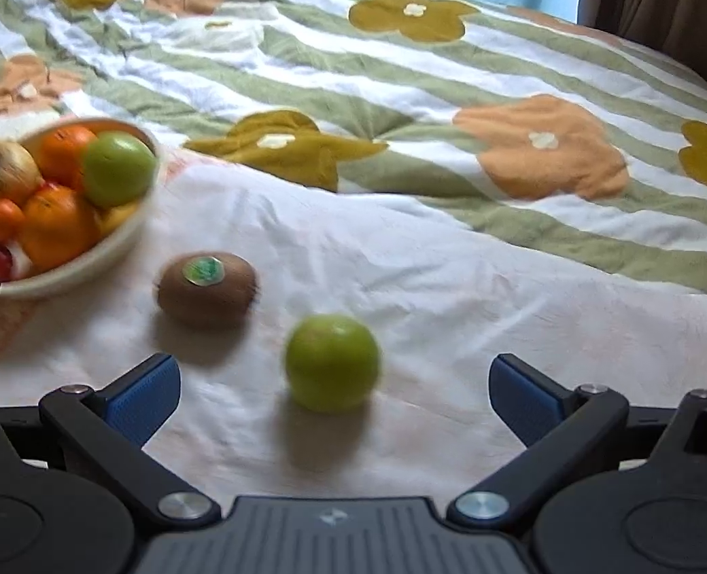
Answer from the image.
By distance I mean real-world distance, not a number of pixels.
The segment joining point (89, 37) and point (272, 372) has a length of 1.049 m.
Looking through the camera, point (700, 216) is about 0.611 m away.
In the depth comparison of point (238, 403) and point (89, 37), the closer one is point (238, 403).
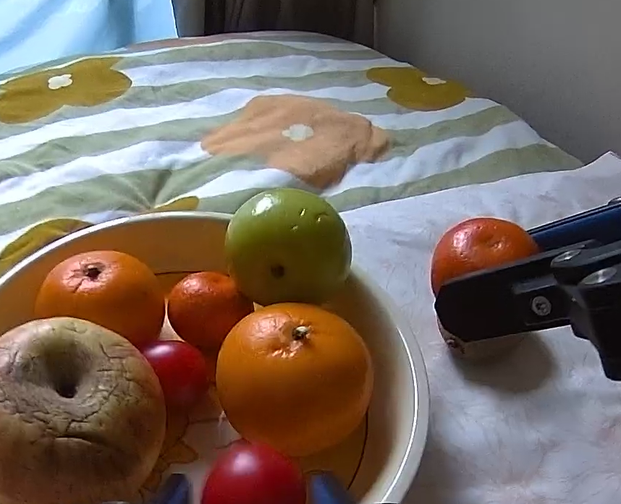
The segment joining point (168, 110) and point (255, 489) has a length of 0.828 m.
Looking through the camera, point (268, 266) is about 0.212 m away.
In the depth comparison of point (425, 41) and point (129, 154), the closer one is point (129, 154).
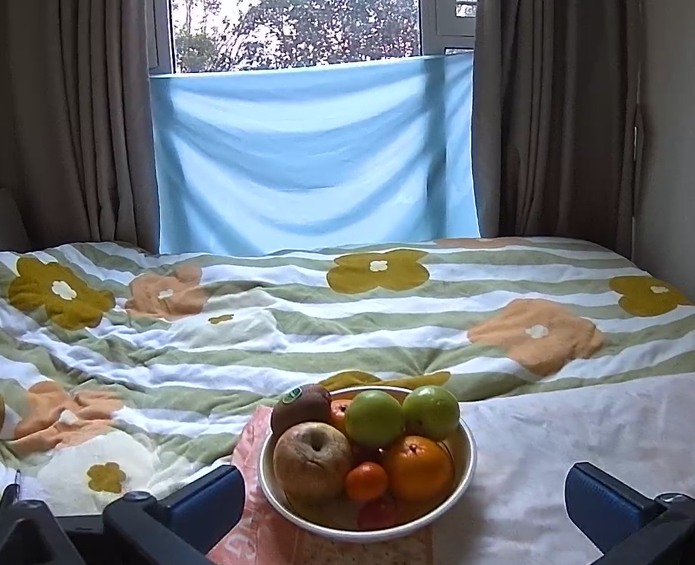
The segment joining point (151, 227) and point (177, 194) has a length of 0.147 m.
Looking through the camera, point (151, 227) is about 1.684 m away.
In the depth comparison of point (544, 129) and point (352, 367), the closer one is point (352, 367).
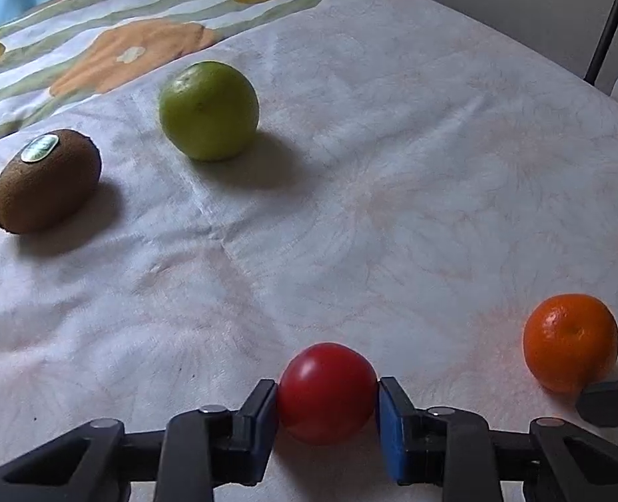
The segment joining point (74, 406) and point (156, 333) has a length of 0.044 m.
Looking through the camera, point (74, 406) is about 0.166 m away.
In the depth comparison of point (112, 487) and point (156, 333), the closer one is point (112, 487).
